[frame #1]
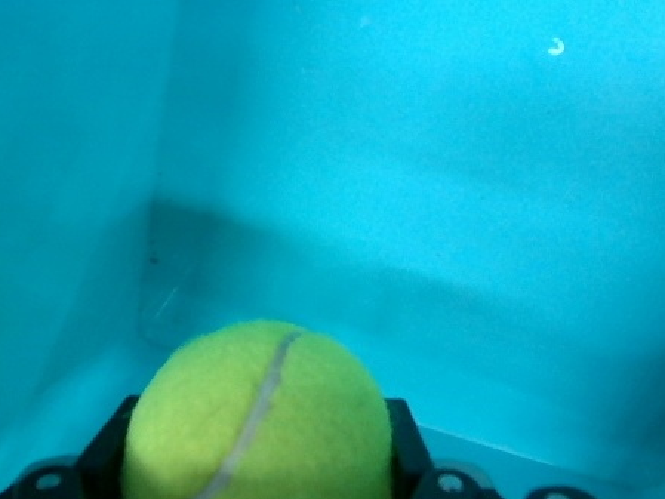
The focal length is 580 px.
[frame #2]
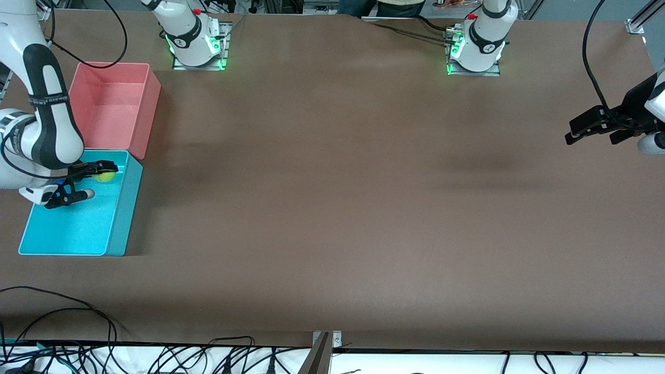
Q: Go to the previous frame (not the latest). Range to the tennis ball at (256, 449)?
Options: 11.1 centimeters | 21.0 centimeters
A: 11.1 centimeters
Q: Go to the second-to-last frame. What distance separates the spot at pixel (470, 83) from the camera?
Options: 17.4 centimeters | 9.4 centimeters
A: 17.4 centimeters
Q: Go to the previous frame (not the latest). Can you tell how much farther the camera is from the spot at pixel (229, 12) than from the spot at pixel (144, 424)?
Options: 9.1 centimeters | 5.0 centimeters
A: 5.0 centimeters
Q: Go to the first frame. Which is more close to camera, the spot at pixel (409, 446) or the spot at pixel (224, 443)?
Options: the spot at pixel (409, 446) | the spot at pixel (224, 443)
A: the spot at pixel (224, 443)
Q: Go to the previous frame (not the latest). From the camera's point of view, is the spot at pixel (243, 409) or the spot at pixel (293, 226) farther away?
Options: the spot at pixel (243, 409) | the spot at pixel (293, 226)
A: the spot at pixel (293, 226)
